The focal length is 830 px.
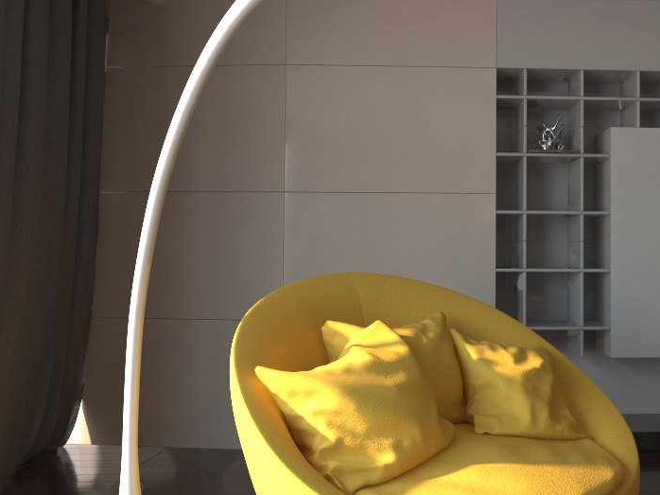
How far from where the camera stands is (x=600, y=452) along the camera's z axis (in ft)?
9.20

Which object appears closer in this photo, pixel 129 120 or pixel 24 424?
pixel 24 424

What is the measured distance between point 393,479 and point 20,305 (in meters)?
1.96

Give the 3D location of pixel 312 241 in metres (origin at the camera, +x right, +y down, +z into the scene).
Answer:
(-0.09, -0.03, 4.59)

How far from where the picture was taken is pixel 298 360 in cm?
290

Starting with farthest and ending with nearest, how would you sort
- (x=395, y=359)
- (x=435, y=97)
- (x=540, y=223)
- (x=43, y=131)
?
(x=540, y=223), (x=435, y=97), (x=43, y=131), (x=395, y=359)

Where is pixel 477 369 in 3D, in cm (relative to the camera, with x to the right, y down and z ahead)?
(53, 44, 299)

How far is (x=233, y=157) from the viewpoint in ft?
15.3

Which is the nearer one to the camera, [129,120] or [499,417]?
[499,417]

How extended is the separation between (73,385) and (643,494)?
2.90 metres

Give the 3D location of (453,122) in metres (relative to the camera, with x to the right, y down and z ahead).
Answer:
(0.68, -0.69, 4.52)

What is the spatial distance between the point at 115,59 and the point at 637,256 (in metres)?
3.11

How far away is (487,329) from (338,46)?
1962mm

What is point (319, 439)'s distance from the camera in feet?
8.14

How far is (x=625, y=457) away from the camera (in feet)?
9.31

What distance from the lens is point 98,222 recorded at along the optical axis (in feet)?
15.4

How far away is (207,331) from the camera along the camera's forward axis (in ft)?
15.4

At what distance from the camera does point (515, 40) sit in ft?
14.7

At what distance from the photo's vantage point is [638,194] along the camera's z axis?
444 cm

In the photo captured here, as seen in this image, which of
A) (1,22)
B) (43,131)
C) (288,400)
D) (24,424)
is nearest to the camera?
(288,400)

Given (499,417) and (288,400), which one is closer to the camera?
(288,400)

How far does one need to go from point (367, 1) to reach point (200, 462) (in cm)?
259

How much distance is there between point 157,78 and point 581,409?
2971 mm
